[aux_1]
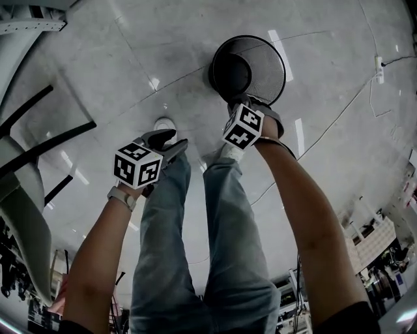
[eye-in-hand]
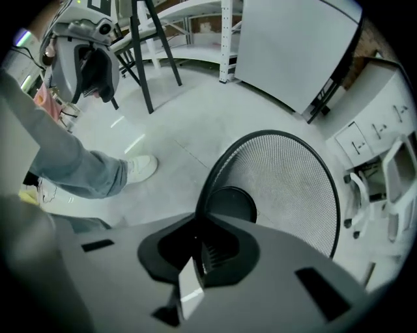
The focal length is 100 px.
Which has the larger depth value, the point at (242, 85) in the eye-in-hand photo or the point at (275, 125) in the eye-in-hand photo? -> the point at (242, 85) in the eye-in-hand photo
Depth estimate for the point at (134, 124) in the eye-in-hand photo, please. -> 487 millimetres
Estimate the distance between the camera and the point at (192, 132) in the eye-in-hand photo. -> 447 millimetres
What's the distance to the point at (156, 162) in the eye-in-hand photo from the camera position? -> 375 millimetres
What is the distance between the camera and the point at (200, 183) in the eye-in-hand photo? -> 367 millimetres
